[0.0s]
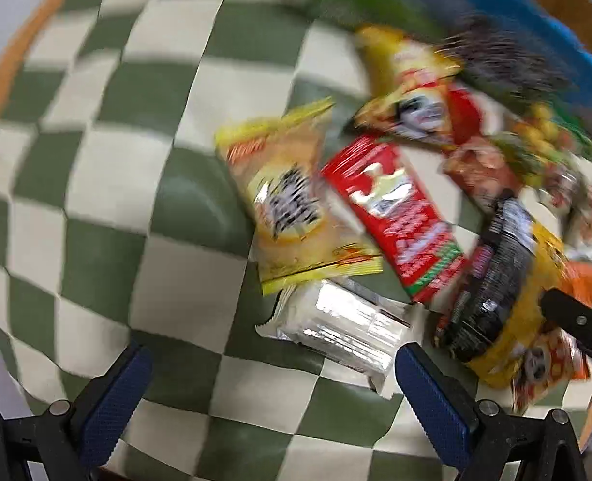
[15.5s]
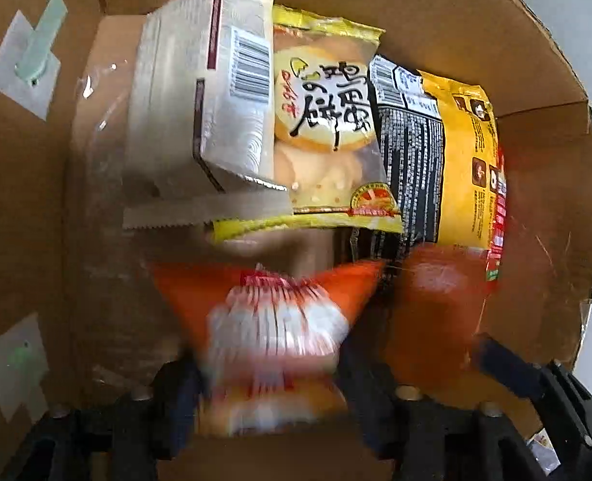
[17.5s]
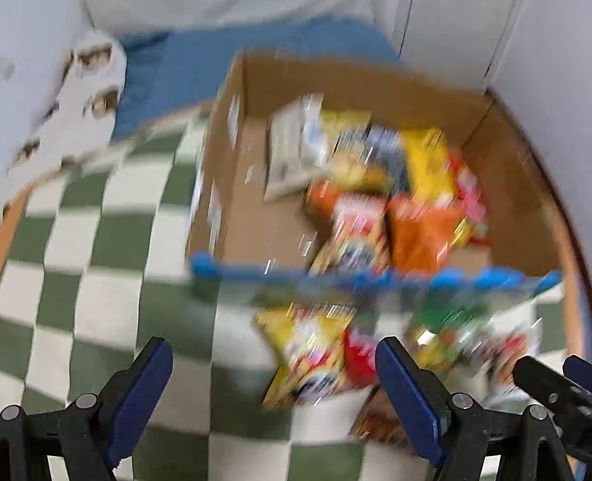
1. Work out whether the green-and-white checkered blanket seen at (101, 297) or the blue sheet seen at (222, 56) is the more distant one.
From the camera's viewpoint, the farther of the green-and-white checkered blanket seen at (101, 297) and the blue sheet seen at (222, 56) is the blue sheet.
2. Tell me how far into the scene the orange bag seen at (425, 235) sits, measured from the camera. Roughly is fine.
Measured from the camera, the orange bag seen at (425, 235) is 27 cm away.
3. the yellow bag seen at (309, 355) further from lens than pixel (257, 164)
no
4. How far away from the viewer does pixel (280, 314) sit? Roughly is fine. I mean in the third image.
The range from the camera to pixel (280, 314) is 25 cm.
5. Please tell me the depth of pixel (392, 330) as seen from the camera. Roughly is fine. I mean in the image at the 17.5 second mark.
Relative to the camera, pixel (392, 330) sits at a depth of 28 cm.
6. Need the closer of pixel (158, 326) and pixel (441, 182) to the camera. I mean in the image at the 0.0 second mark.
Of pixel (158, 326) and pixel (441, 182), the one in front from the camera's view is pixel (158, 326).
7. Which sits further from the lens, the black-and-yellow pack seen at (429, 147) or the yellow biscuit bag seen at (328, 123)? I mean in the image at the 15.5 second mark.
Of the pair the yellow biscuit bag seen at (328, 123) and the black-and-yellow pack seen at (429, 147), the one farther out is the black-and-yellow pack.
